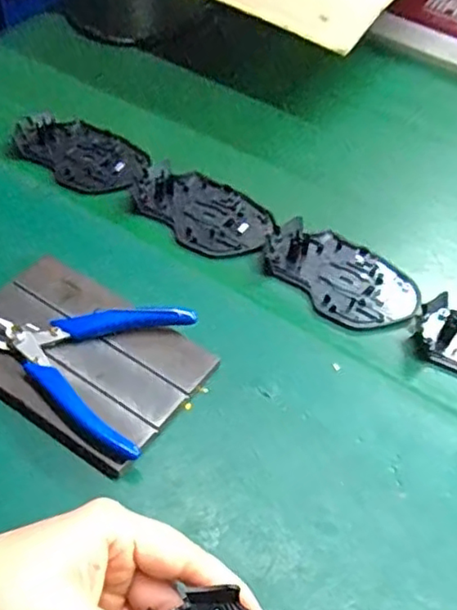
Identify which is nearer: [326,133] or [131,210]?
[131,210]

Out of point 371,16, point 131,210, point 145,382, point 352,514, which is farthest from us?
point 371,16

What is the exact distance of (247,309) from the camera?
438mm

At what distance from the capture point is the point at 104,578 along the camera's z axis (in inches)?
9.25

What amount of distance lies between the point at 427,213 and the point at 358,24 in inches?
6.67

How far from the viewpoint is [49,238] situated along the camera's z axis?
458 mm

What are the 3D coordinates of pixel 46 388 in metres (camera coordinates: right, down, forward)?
(-0.106, 0.049, 0.358)

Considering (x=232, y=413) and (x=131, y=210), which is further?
(x=131, y=210)

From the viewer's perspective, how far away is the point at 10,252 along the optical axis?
1.466 feet

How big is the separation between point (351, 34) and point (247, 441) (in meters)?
0.368

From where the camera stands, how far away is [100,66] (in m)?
0.640

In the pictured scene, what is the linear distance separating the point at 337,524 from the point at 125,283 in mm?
215

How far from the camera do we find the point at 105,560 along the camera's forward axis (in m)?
0.236

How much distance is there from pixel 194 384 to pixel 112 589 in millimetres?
154

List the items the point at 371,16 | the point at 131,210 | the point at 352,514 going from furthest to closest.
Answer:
1. the point at 371,16
2. the point at 131,210
3. the point at 352,514

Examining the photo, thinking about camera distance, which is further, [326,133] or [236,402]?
[326,133]

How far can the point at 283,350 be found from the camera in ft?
1.351

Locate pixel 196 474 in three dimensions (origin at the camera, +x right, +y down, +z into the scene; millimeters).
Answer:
(-18, 97, 347)

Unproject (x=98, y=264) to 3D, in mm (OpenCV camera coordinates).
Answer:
(-92, -27, 446)

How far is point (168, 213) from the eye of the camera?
50.3 cm

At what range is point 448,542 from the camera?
33.1 centimetres

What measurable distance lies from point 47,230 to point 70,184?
0.063m

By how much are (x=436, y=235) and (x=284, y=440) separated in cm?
23.2
